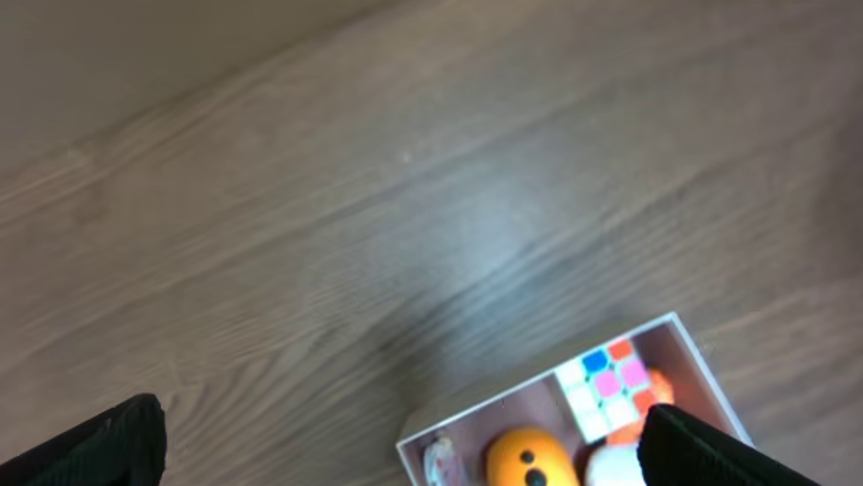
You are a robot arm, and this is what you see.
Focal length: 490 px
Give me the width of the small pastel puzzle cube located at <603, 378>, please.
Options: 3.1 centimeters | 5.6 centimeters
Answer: 5.6 centimeters
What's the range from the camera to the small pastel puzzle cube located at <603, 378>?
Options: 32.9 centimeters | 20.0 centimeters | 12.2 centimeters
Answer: 32.9 centimeters
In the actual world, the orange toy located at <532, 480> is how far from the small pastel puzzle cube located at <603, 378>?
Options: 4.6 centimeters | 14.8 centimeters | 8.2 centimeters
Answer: 8.2 centimeters
